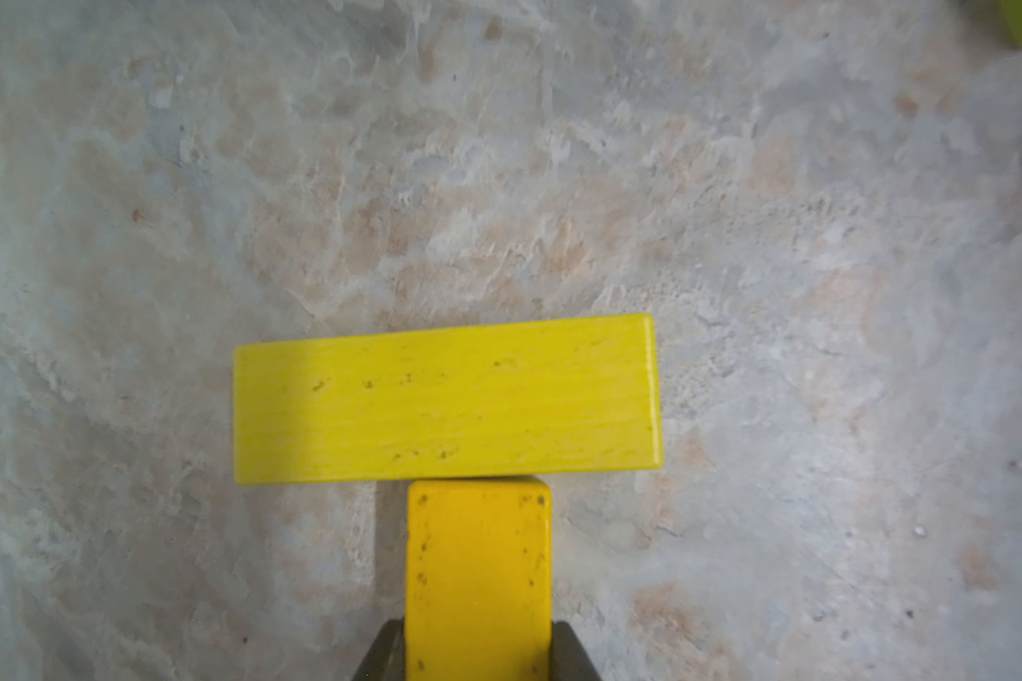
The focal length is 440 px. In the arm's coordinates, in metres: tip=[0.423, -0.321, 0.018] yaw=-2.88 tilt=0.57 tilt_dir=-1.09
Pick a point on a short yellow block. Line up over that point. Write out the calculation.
Short yellow block: at (478, 553)
Going straight down, the gripper lands at: (483, 636)
Gap right in the picture: about 0.001 m
Gap up in the picture: about 0.020 m
Picture right, in the arm's axes = (cos(yaw), sin(yaw)) = (cos(-2.88), sin(-2.88)) = (-0.966, -0.259)
Picture up, in the arm's axes = (-sin(yaw), cos(yaw)) = (0.259, -0.966)
Move = gap right * picture right + gap up * picture up = 0.001 * (-0.966, -0.259) + 0.020 * (0.259, -0.966) = (0.004, -0.020) m
New position = tip + move = (0.423, -0.321) + (0.004, -0.020) = (0.427, -0.341) m
Distance to move = sqrt(0.004^2 + (-0.020)^2) = 0.02040 m
Lined up before moving (within 0.02 m)? 0.02040 >= 0.02, so no
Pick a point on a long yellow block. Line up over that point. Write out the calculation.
Long yellow block: at (446, 398)
Going straight down, the gripper lands at: (483, 636)
Gap right in the picture: about -0.005 m
Gap up in the picture: about 0.048 m
Picture right, in the arm's axes = (cos(yaw), sin(yaw)) = (cos(-2.88), sin(-2.88)) = (-0.966, -0.259)
Picture up, in the arm's axes = (-sin(yaw), cos(yaw)) = (0.259, -0.966)
Move = gap right * picture right + gap up * picture up = -0.005 * (-0.966, -0.259) + 0.048 * (0.259, -0.966) = (0.017, -0.045) m
New position = tip + move = (0.423, -0.321) + (0.017, -0.045) = (0.440, -0.366) m
Distance to move = sqrt(0.017^2 + (-0.045)^2) = 0.048 m
Lined up before moving (within 0.02 m)? 0.048 >= 0.02, so no
